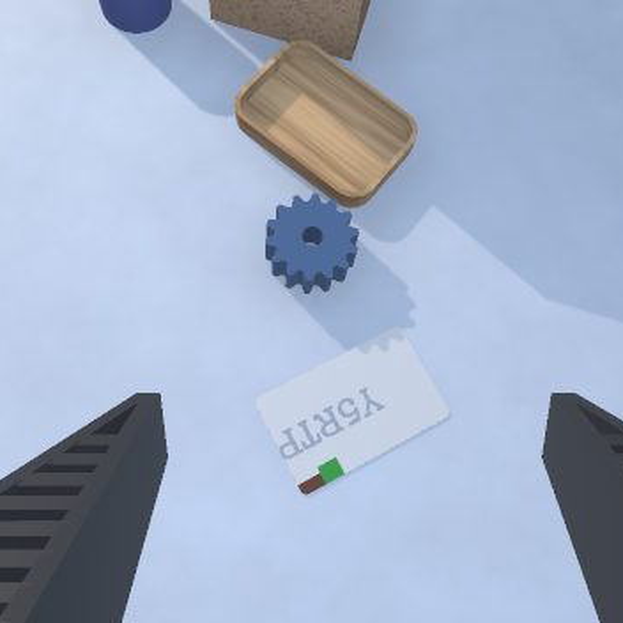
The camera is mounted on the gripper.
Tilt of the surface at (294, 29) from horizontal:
90 deg
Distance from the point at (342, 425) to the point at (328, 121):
171mm
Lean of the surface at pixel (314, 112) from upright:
90 deg
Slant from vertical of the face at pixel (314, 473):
90 deg
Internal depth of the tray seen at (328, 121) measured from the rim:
10mm
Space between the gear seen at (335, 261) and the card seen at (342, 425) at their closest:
34mm
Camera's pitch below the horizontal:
72 deg
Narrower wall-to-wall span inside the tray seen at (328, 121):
58mm
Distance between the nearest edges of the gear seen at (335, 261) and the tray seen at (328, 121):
8mm
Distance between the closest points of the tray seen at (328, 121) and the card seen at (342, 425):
71mm
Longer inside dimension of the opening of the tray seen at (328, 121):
86mm
